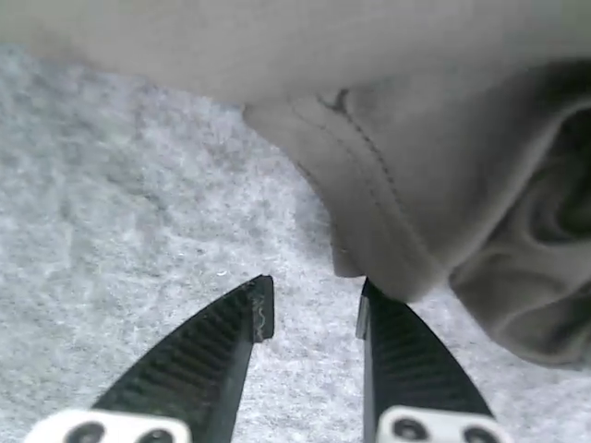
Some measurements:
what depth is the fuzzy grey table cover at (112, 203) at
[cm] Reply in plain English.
It's roughly 12.7 centimeters from the lens.
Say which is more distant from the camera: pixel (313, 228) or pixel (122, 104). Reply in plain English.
That's pixel (313, 228).
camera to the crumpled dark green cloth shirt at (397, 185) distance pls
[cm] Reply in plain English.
The depth is 11.7 centimeters.
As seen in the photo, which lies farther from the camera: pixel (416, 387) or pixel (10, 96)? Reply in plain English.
I think pixel (10, 96).
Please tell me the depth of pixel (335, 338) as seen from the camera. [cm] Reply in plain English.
15.8 centimeters or so.
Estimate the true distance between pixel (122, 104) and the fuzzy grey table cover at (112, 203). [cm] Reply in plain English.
approx 3.3 centimeters
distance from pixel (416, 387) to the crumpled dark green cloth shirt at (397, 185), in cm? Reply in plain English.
approx 5.4 centimeters
